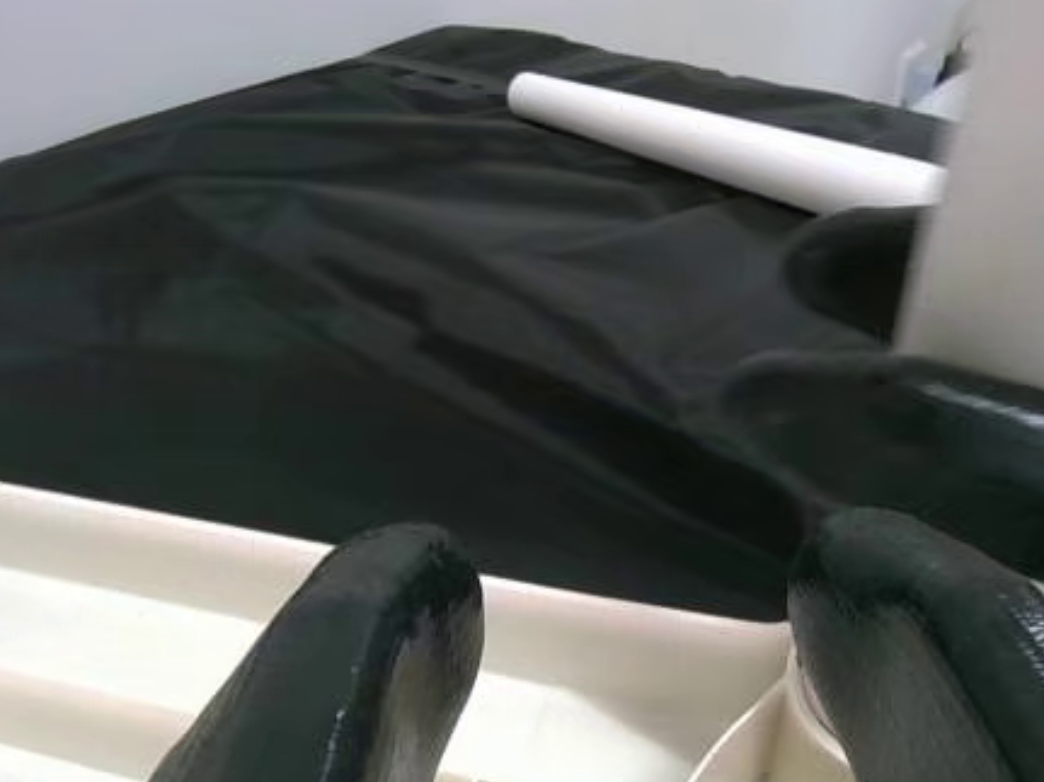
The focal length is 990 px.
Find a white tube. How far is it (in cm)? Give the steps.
Pixel: (822, 175)
Edges: (714, 181), (729, 117)
Apparent size = √((729 - 714)² + (181 - 117)²) = 66 px
Actual size ≈ 3.7 cm
Distance from the camera = focal length · actual size / apparent size = 990 · 3.7 / 66 = 55.5 cm
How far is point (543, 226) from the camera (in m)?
0.51
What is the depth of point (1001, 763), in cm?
6.2
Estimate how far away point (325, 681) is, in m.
0.07
